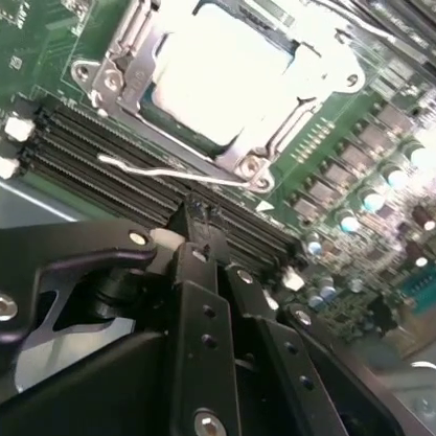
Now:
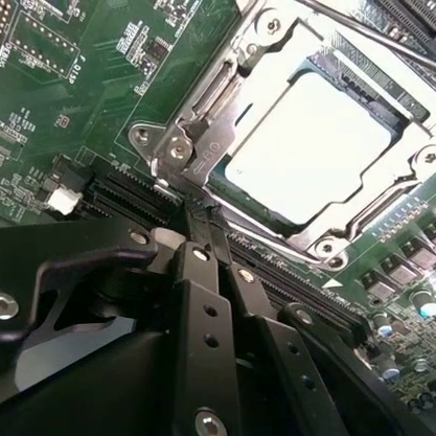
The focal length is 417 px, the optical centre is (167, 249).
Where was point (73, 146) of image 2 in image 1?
[27, 86]
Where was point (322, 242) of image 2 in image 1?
[245, 161]
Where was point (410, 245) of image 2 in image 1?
[325, 164]
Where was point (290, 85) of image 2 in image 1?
[194, 16]
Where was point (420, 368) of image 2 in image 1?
[356, 289]
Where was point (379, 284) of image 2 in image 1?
[301, 202]
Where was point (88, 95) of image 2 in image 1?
[34, 38]
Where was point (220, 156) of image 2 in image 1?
[146, 84]
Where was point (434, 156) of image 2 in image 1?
[328, 77]
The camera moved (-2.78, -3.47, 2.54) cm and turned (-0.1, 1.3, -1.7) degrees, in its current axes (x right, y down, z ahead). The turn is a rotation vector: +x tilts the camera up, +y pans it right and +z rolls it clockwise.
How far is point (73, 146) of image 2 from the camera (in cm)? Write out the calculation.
Same point in image 1: (27, 86)
Lens distortion: small
With the camera's turn undone = (27, 86) rotated by (0.1, -1.3, 1.7) degrees = (21, 80)
Disparity in y = 80 − 146 = -66 px
Pixels from centre = 80 − 249 = -169 px
Depth = (focal length × move down − pixels from centre × move ahead) ÷ disparity = (417 × (-3.47) − (-169) × 2.54) ÷ (-66) = (-1446.99 − (-429.26)) ÷ (-66) = -1017.73 ÷ (-66) = 15.4 cm
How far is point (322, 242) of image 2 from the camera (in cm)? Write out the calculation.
Same point in image 1: (245, 161)
Lens distortion: small
With the camera's turn undone = (245, 161) rotated by (0.1, -1.3, 1.7) degrees = (238, 163)
Disparity in x = 238 − 322 = -84 px
Pixels from centre = 238 − 167 = 71 px
Depth = (focal length × move right − pixels from centre × move ahead) ÷ disparity = (417 × (-2.78) − 71 × 2.54) ÷ (-84) = (-1159.26 − 180.34) ÷ (-84) = -1339.6 ÷ (-84) = 15.9 cm
